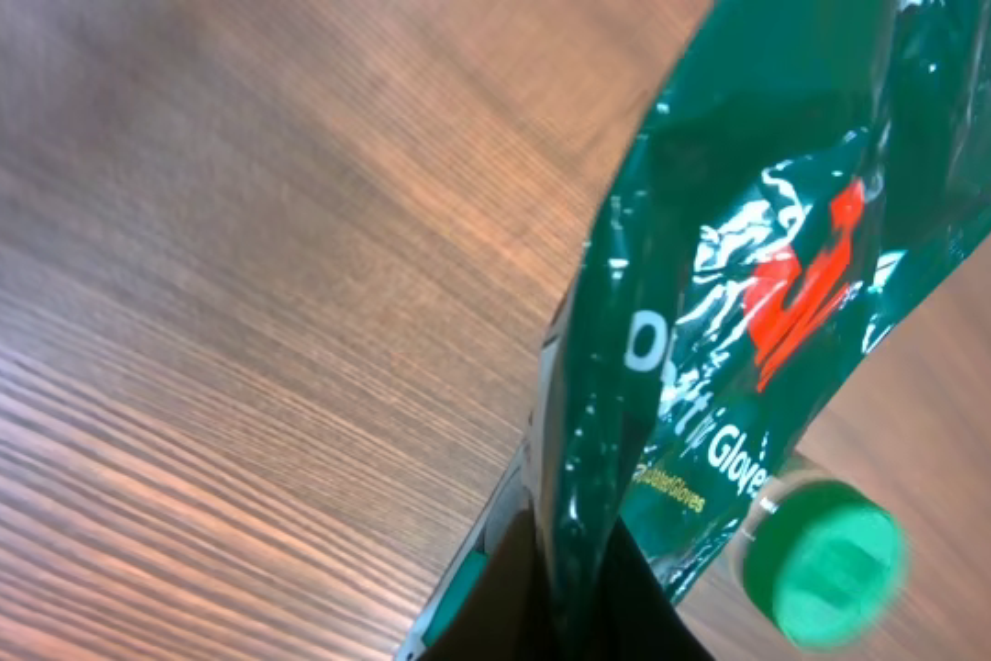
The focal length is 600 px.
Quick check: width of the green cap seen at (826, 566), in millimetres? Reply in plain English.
For the green cap seen at (826, 566), the width is 61mm.
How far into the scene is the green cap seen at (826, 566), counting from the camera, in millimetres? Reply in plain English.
The camera depth at the green cap seen at (826, 566) is 229mm.
